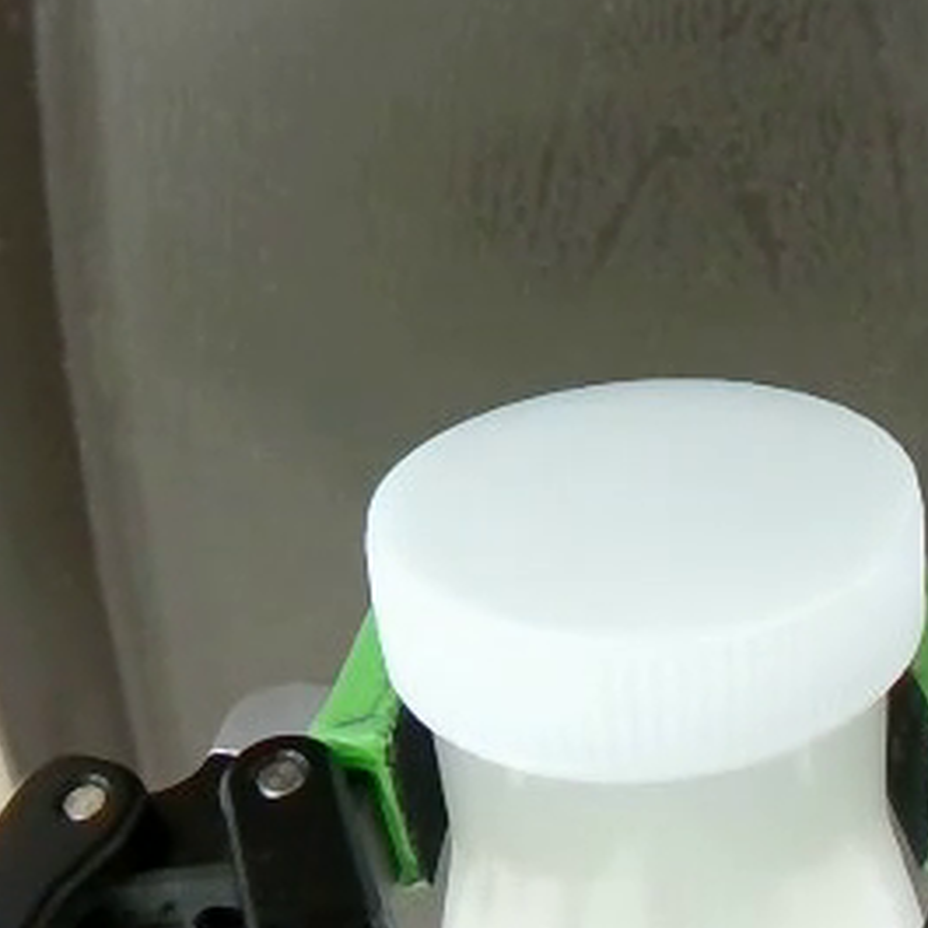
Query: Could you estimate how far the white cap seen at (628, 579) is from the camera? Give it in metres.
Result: 0.115 metres or so.
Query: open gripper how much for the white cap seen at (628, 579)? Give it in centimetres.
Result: About 5.4 centimetres, judging by the image.
